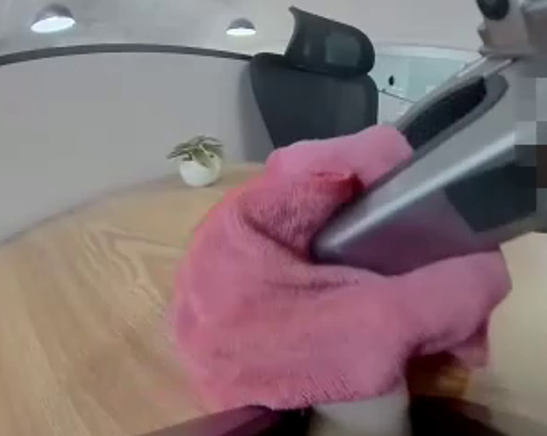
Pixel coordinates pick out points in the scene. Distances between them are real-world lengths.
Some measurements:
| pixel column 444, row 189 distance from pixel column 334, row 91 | 86 centimetres. |
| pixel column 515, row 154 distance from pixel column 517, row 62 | 6 centimetres. |
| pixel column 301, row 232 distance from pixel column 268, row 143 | 71 centimetres. |
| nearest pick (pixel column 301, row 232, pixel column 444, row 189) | Pixel column 444, row 189. |
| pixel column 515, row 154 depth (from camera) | 6 centimetres. |
